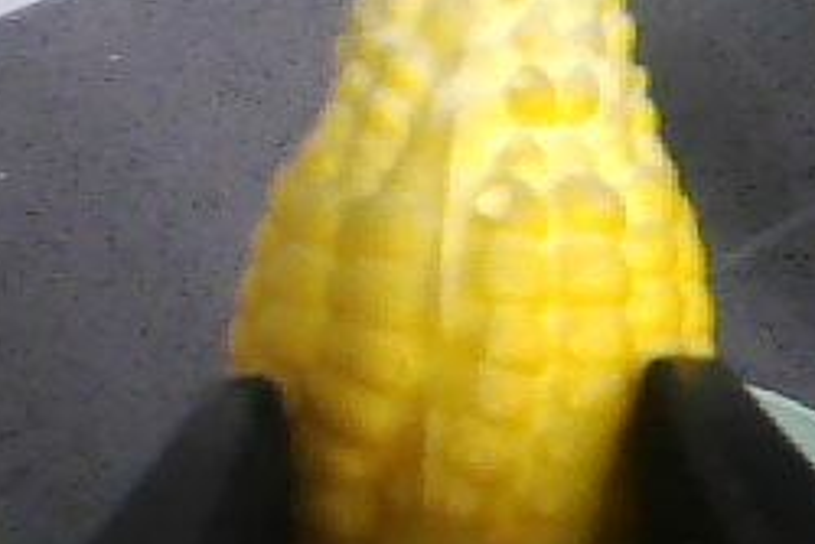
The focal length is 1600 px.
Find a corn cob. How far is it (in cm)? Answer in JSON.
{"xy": [477, 255], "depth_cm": 11.3}
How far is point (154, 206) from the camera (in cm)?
64.8
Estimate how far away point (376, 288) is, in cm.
11.4
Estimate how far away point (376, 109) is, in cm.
12.1
